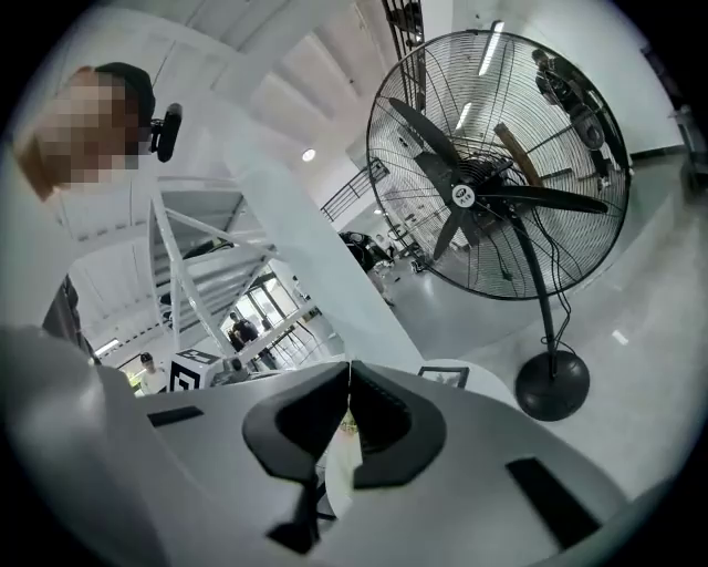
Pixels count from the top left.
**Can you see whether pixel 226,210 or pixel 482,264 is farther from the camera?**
pixel 226,210

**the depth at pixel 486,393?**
27 cm

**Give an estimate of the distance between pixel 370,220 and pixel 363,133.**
312 cm

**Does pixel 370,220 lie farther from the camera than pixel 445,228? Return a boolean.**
true

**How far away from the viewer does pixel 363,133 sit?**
461 cm

